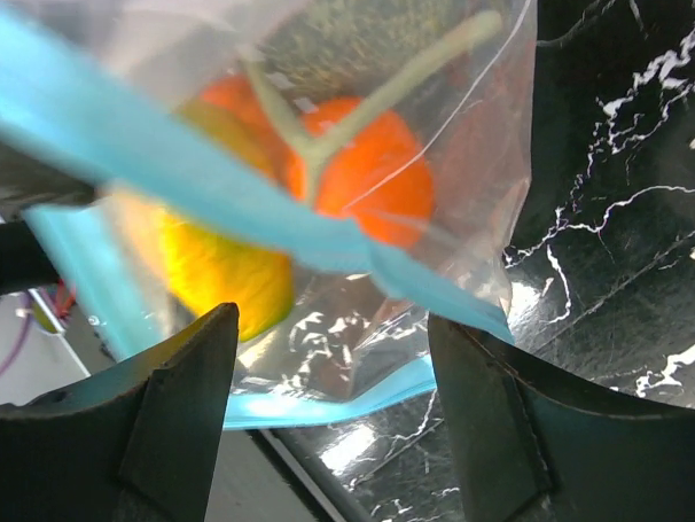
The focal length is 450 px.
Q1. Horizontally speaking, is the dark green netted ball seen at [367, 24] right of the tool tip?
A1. Yes.

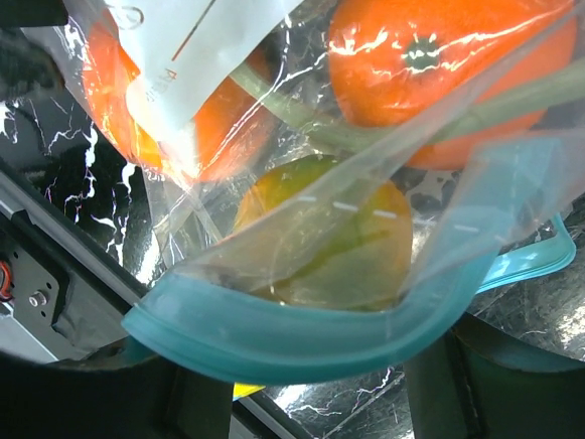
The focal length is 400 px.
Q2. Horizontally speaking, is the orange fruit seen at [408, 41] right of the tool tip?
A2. Yes.

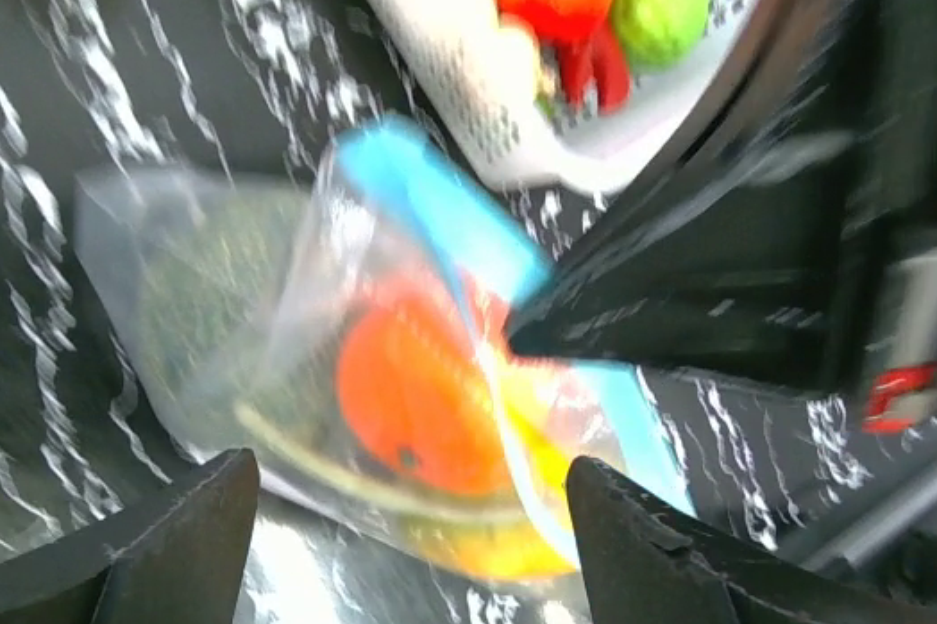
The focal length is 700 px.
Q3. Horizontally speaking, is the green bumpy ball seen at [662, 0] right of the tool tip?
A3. Yes.

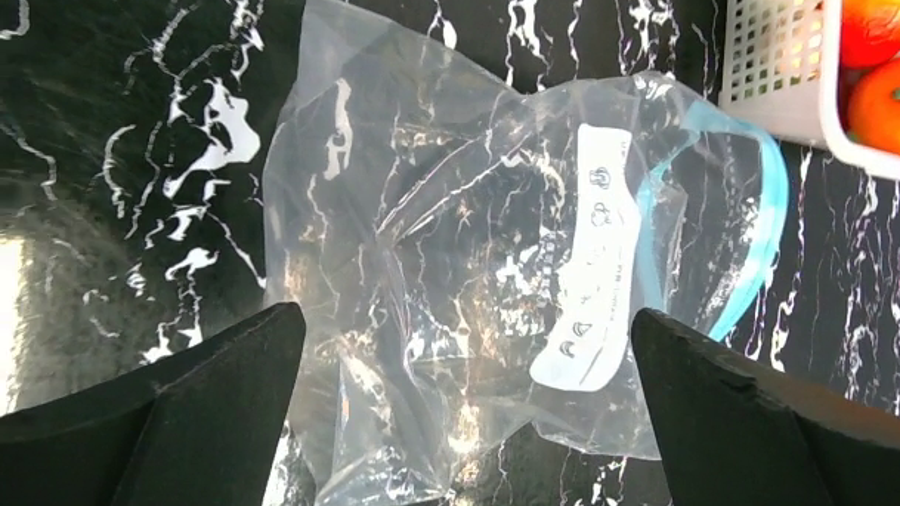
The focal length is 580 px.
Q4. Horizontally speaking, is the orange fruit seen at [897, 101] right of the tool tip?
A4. Yes.

